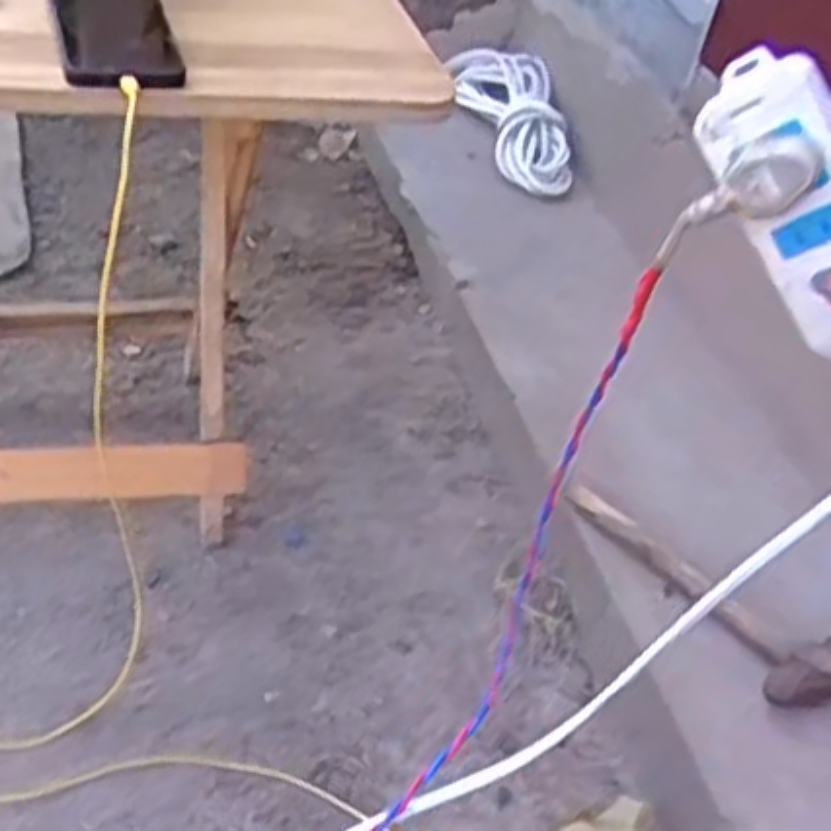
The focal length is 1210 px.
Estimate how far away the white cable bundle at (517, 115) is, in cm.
179.4
